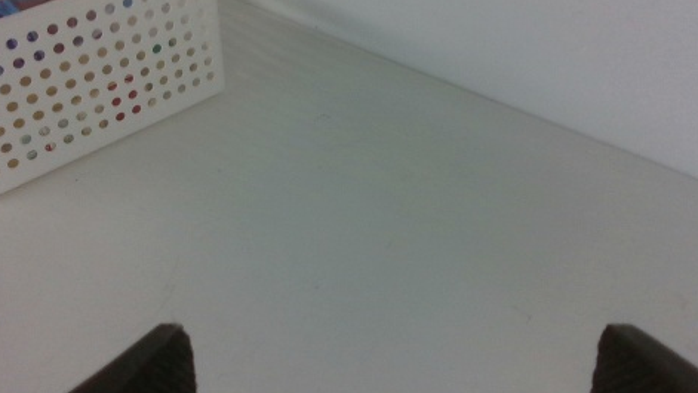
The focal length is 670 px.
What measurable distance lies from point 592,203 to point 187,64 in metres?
0.361

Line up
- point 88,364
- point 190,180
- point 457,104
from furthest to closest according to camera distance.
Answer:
point 457,104 > point 190,180 > point 88,364

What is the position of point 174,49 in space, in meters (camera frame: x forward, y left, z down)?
(0.569, 0.147, -0.124)

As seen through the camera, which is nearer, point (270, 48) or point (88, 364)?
point (88, 364)

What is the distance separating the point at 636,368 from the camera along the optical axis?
100 mm

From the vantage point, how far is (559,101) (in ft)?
1.945

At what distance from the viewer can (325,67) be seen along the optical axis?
0.697 metres

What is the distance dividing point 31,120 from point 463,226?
1.109 ft

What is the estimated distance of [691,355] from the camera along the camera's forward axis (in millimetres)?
428

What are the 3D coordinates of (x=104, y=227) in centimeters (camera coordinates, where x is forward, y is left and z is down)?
(53.0, 19.1, 2.4)

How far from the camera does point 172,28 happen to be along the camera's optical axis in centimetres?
55.7

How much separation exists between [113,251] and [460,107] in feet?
1.104

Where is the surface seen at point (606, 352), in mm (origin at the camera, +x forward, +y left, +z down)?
(110, -42, 26)

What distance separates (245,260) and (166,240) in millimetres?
66

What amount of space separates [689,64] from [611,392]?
18.27 inches

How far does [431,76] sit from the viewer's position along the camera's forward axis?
0.679 m

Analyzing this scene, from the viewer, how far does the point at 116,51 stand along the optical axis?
528mm

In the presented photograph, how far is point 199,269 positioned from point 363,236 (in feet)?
0.411

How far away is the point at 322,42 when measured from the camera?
0.736 metres

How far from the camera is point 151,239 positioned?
1.707 ft

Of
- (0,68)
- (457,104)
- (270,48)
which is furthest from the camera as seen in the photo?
(270,48)

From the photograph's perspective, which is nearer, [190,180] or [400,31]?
[190,180]

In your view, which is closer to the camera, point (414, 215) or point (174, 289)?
point (174, 289)
